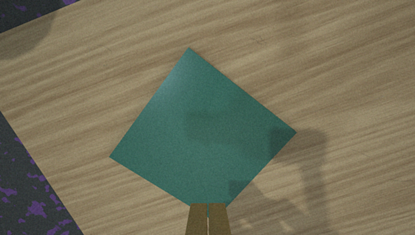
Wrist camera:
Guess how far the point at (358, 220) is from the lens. 22 cm
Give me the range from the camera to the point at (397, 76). 18 cm
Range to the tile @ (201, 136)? 18 cm
